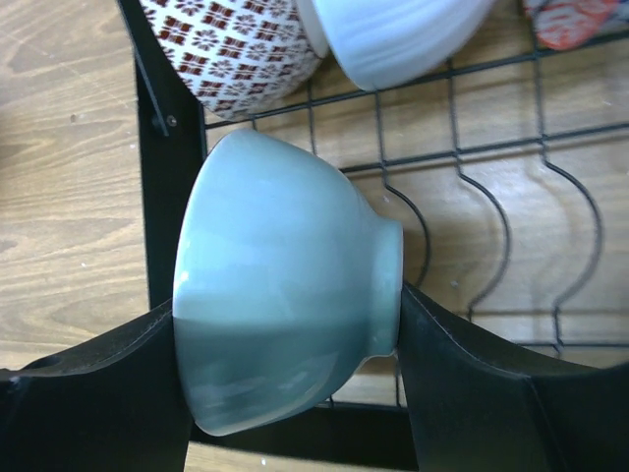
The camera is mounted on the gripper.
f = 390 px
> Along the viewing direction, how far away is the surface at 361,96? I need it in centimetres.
21.7
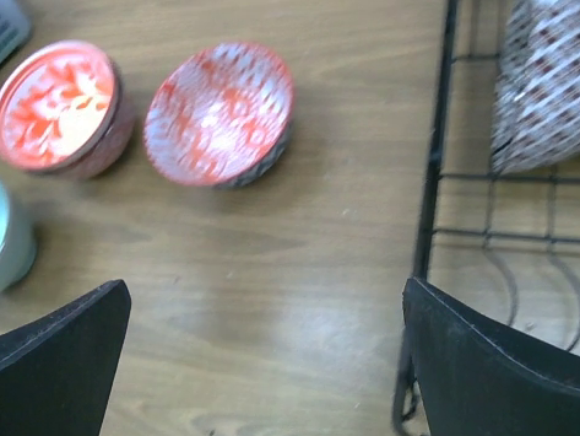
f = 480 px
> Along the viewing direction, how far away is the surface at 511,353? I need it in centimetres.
8.7
